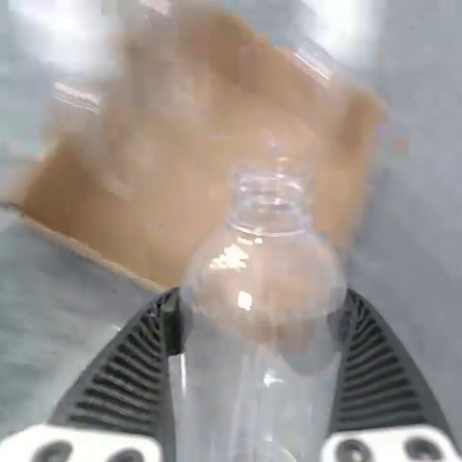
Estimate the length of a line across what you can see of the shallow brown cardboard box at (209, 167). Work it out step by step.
Actual size ≈ 19.4 cm
Edge pixels: (144, 284), (277, 48)
Size in the image = √((277 - 144)² + (284 - 48)²) = 271 px
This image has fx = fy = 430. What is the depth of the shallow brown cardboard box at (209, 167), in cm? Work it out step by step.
Distance = focal length × actual size / size in the image = 430 × 19.4 / 271 = 30.8 cm
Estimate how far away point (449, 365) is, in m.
0.269
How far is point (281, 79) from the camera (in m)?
0.329
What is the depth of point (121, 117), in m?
0.294
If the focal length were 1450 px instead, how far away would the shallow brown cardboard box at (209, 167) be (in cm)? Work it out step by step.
Distance = focal length × actual size / size in the image = 1450 × 19.4 / 271 = 103.8 cm
